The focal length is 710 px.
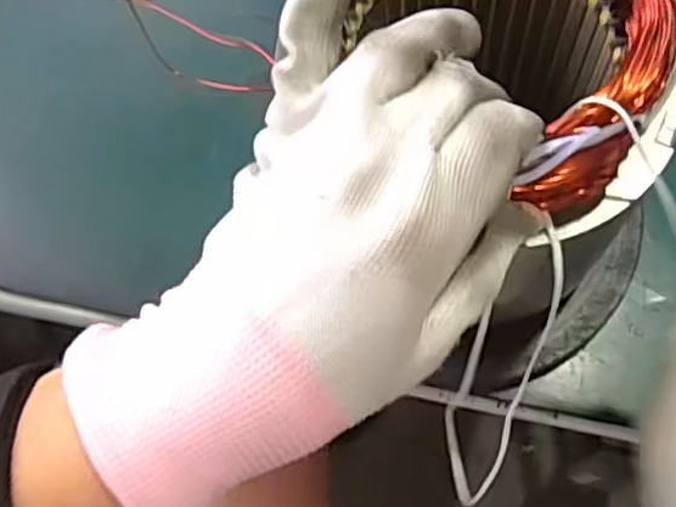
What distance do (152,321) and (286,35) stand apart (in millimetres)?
89

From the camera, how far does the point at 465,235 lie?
7.42 inches

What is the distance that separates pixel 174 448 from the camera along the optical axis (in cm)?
19.0

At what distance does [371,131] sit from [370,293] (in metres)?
0.044

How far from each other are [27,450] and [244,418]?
58 millimetres

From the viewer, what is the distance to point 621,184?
0.239 meters

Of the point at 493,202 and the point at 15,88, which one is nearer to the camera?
the point at 493,202

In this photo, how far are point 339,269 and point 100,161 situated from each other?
0.340 m

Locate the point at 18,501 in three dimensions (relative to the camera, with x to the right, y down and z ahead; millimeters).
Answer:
(-77, 59, 197)

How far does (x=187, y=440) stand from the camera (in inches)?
7.46

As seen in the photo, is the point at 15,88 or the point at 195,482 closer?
the point at 195,482

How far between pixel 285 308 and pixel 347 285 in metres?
0.017

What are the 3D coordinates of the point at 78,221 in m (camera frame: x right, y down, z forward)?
(-0.165, -0.024, 0.486)

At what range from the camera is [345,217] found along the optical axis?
0.612 feet

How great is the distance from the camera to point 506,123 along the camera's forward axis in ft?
0.645

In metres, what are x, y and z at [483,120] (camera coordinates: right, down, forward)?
(0.042, -0.038, 0.196)

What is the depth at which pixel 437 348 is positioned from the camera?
20.9cm

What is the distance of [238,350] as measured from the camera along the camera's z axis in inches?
7.50

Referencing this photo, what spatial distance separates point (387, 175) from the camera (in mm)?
187

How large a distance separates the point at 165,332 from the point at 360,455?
2.867 feet
